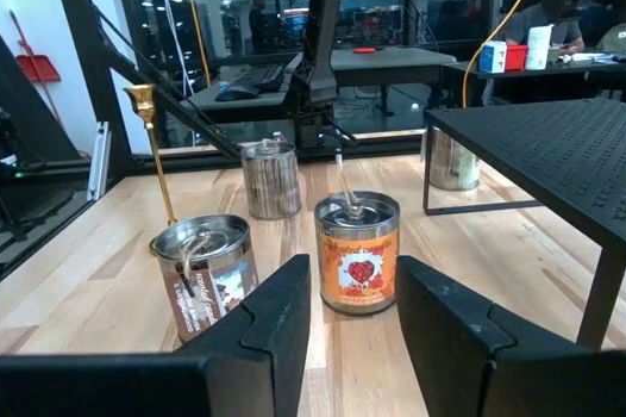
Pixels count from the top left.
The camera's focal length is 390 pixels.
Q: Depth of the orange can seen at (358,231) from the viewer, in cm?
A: 31.3 cm.
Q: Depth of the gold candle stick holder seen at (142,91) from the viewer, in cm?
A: 40.6 cm.
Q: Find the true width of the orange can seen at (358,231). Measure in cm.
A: 7.0 cm.
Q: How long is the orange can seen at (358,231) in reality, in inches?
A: 4.4 in.
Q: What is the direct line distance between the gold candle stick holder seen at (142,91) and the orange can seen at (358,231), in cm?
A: 27.8 cm.
